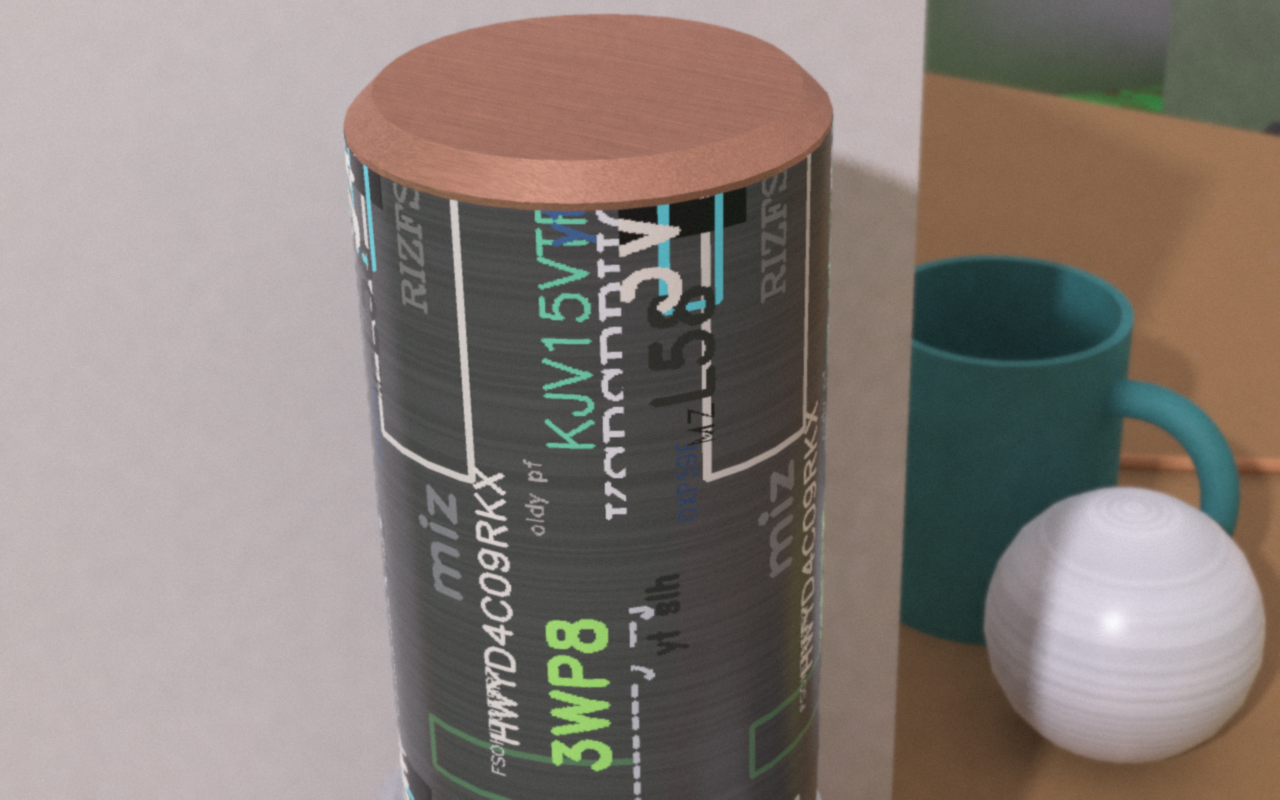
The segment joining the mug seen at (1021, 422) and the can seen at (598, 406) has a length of 28.6 cm.
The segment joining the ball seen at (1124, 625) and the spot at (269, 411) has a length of 21.9 cm.
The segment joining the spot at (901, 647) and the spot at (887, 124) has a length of 20.2 cm.
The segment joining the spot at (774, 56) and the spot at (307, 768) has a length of 17.8 cm.
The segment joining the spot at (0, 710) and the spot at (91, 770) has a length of 2.2 cm.
